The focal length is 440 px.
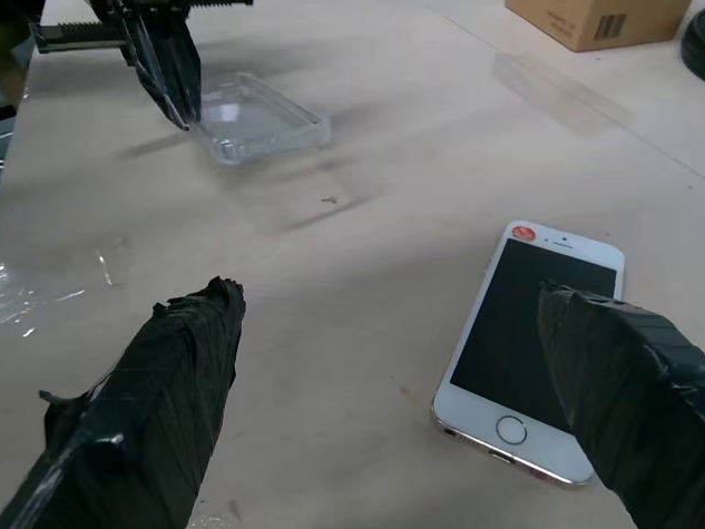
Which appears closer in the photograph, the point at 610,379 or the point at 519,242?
the point at 610,379

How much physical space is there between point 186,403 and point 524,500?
0.115m

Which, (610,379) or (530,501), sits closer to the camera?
(610,379)

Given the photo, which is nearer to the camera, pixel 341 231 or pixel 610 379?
pixel 610 379

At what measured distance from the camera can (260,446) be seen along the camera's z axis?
149 mm

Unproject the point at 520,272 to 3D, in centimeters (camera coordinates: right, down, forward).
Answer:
(7.4, 0.3, 19.4)

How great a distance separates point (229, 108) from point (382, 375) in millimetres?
228

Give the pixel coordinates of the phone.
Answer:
(531, 353)

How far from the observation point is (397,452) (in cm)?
14.7

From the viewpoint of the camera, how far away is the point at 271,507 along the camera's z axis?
13.6cm

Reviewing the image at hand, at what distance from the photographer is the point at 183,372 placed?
0.068 meters

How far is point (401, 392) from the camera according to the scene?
0.532 feet

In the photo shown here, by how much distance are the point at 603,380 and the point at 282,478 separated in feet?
0.348

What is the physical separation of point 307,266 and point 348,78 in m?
0.192

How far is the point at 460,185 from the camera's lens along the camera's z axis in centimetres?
24.4

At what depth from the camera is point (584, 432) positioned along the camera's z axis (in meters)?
0.080

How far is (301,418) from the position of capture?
0.156 metres

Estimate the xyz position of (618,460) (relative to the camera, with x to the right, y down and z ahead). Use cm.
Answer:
(4.3, 3.2, 7.1)
